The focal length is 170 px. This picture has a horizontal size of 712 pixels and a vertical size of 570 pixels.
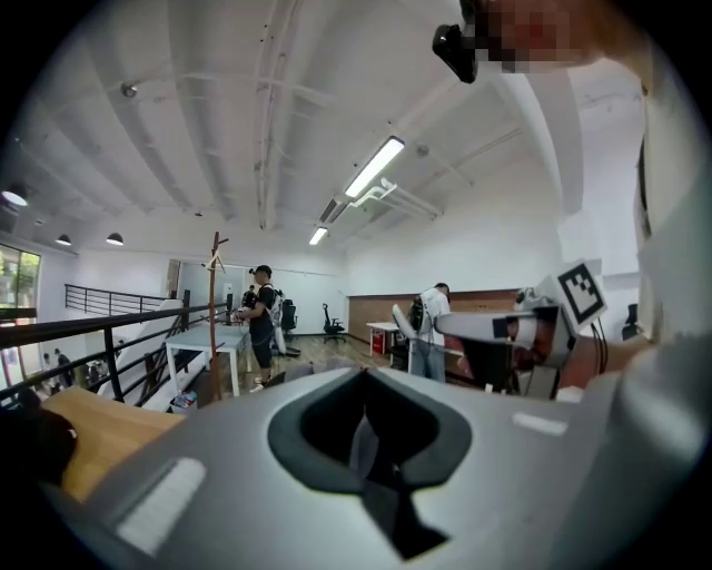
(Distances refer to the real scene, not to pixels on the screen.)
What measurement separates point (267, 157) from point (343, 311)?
15.324 ft

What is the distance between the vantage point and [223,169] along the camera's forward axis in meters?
2.284

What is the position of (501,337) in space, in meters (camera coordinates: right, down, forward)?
(0.133, 0.051, 0.127)

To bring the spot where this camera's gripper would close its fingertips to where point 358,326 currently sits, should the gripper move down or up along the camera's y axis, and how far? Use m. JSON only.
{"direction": "down", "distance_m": 1.219}

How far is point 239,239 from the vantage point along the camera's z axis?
4.453 metres

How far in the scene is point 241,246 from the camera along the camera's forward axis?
14.721ft

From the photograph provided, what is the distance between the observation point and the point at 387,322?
3.829 metres

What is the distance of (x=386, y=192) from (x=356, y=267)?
314.4cm

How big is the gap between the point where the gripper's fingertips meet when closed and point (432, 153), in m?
2.307

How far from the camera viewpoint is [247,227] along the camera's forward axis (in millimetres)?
4543

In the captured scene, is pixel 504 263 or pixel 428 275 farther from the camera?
pixel 428 275

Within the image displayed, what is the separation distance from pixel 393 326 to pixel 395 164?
2915mm

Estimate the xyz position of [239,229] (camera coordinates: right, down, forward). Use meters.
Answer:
(-3.732, -1.696, 4.442)

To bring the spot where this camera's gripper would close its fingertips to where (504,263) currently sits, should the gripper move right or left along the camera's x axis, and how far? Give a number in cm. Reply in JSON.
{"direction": "right", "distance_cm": 190.3}

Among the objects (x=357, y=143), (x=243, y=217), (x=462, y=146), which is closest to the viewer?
(x=462, y=146)

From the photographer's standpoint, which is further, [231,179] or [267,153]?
[231,179]

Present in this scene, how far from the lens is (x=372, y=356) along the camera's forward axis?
3488 mm

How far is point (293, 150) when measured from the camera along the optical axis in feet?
6.728

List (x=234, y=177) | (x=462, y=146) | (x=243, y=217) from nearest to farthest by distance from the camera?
(x=462, y=146), (x=234, y=177), (x=243, y=217)

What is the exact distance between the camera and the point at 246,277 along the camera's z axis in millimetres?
4793

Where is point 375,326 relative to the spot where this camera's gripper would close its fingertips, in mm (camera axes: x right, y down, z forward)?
(319, 823, 3266)

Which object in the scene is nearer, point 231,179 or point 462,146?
point 462,146

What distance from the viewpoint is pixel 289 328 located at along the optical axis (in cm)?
445.9

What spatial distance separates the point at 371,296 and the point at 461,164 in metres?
3.451

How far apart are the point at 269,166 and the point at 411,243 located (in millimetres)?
2964

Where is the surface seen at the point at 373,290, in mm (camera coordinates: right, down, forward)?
(356, 151, 4334)

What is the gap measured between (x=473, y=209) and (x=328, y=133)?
234.3cm
